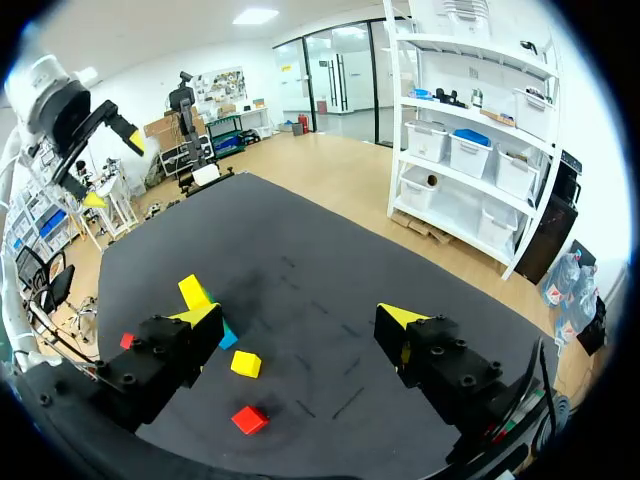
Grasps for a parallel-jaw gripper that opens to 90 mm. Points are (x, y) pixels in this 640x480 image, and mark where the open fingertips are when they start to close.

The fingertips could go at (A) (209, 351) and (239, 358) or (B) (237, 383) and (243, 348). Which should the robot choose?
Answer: B

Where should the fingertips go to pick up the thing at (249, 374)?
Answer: [[246, 388], [254, 346]]

